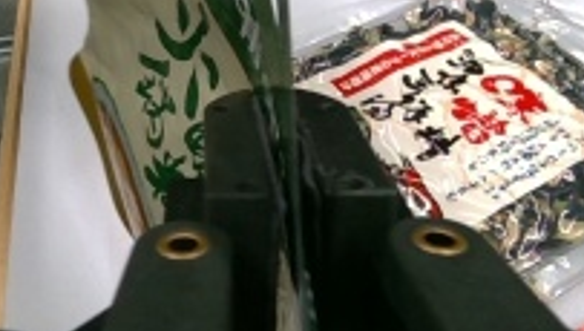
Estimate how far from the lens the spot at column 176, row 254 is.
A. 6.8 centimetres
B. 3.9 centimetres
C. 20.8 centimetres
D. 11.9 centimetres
A
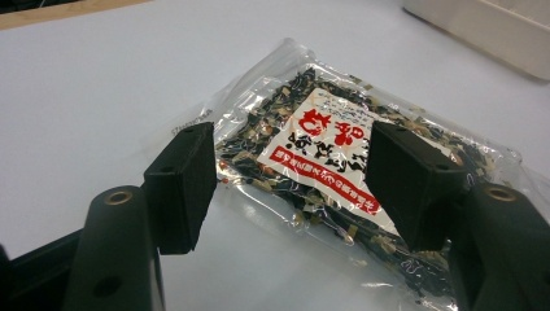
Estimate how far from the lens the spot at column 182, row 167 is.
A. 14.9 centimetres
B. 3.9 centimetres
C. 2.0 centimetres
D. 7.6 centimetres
D
